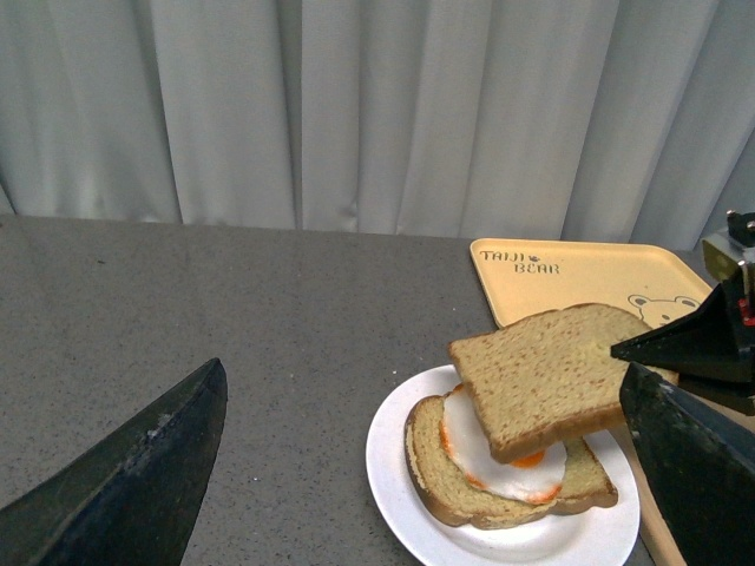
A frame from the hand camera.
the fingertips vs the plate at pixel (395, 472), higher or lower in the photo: higher
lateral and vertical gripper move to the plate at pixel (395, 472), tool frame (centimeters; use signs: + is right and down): 0.4, 22.5
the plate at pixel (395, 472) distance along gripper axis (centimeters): 15.6
